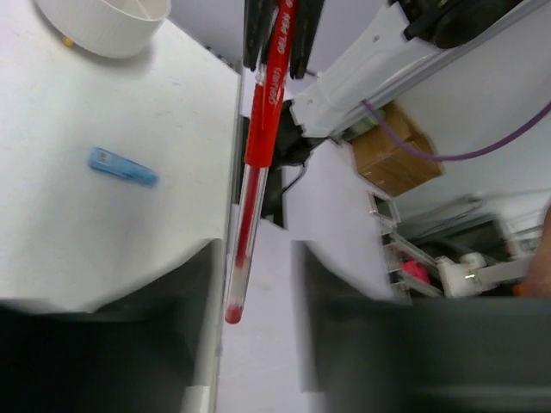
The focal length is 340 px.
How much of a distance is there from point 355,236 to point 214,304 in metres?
0.71

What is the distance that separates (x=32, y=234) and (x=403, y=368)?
0.38 metres

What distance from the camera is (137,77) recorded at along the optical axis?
499mm

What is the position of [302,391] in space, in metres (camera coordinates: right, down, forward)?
(0.048, 0.261, 0.481)

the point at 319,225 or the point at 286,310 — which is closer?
the point at 286,310

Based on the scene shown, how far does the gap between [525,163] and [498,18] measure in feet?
7.18

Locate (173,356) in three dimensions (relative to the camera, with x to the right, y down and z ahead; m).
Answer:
(-0.022, 0.033, 0.077)

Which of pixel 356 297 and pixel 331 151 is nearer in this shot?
pixel 356 297

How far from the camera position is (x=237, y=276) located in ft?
0.51

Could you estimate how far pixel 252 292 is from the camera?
49.0 cm

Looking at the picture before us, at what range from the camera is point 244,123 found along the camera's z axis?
63.9 cm

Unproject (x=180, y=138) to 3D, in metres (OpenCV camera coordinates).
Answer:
(-0.134, -0.108, 0.512)

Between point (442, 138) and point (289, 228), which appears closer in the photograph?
point (289, 228)

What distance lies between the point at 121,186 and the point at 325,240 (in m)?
0.42

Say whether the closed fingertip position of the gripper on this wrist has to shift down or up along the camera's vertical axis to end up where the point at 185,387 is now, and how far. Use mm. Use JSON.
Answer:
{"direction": "down", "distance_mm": 29}

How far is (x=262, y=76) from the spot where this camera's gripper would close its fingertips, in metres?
0.07

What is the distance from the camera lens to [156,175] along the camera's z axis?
1.446 ft

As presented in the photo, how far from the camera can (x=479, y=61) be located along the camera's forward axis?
0.81 m

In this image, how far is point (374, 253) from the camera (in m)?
0.83

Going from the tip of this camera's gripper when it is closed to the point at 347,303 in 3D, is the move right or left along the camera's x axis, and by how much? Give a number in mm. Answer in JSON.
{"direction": "right", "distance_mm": 23}

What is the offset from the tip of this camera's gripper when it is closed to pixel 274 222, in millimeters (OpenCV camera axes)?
(14, 5, 445)

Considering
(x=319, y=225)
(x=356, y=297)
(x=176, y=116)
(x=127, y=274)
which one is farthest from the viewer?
(x=319, y=225)

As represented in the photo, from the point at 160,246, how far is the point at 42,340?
39.3cm

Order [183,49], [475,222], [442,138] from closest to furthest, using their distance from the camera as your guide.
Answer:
[183,49] → [442,138] → [475,222]

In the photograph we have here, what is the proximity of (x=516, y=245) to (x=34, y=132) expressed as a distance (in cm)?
264.2

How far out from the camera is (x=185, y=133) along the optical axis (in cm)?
52.4

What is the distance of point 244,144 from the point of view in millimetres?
614
